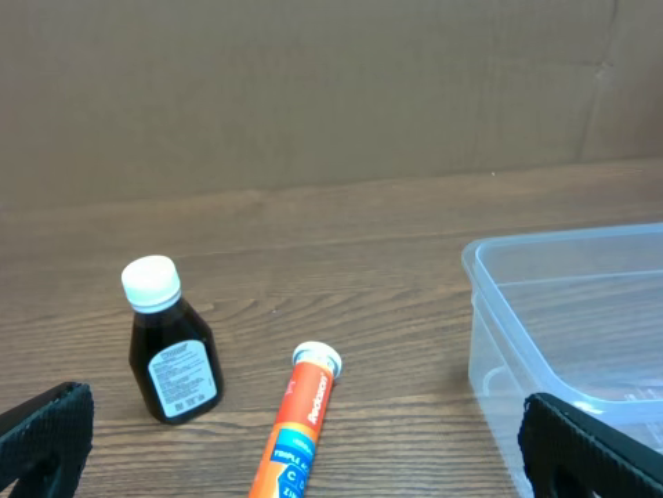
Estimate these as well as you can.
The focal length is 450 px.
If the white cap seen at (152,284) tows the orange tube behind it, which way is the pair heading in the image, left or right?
left
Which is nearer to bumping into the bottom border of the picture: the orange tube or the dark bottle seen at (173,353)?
the orange tube
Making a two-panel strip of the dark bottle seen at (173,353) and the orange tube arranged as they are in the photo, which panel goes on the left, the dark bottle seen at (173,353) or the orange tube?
the dark bottle
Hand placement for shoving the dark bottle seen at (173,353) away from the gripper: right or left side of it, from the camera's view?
right
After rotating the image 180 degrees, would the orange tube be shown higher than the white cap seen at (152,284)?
yes
